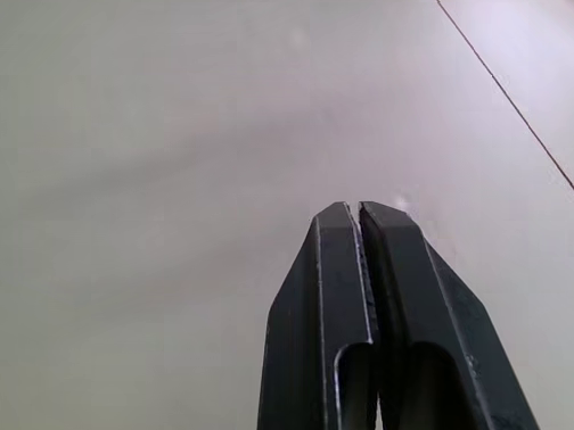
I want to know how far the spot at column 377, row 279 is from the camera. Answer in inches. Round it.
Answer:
3
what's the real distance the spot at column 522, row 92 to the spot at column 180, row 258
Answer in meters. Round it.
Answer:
0.21
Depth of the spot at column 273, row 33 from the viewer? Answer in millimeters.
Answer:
227
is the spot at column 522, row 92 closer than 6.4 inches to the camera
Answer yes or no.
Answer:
No.
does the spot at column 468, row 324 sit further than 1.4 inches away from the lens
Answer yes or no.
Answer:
Yes.
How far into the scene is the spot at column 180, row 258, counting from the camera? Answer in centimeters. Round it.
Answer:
16
